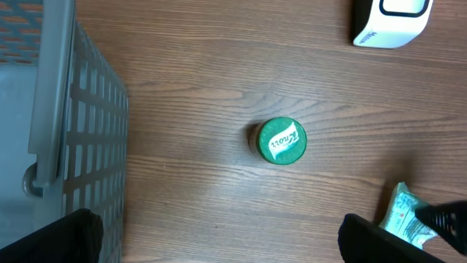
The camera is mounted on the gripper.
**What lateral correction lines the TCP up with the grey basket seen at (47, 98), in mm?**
left by 99 mm

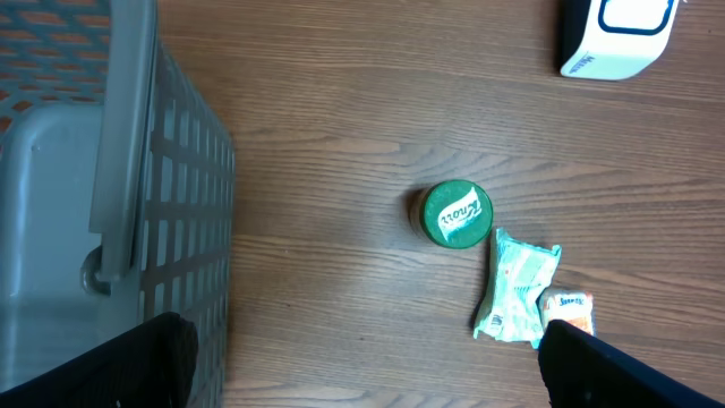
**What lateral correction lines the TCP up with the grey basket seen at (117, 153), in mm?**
left by 99 mm

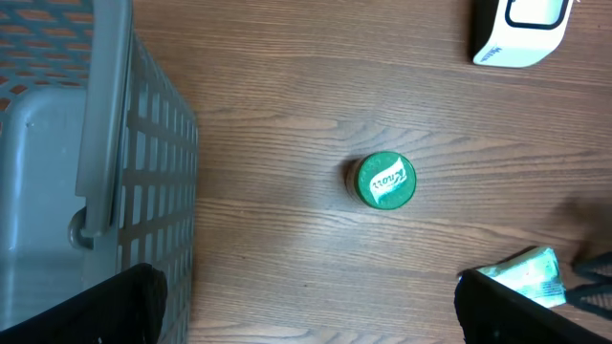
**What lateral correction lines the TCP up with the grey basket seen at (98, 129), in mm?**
left by 99 mm

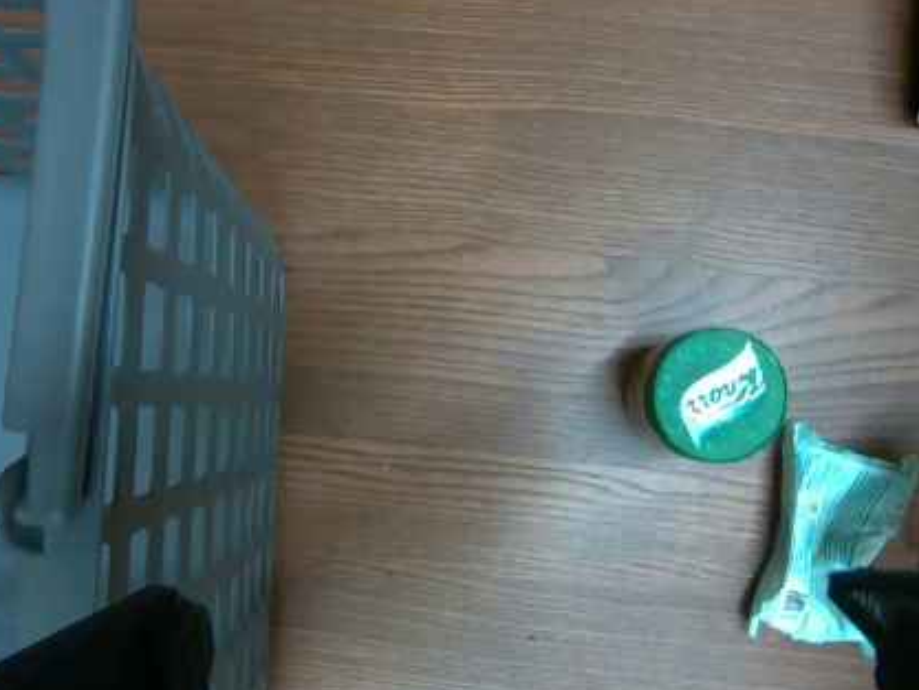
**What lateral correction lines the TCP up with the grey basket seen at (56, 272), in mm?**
left by 99 mm

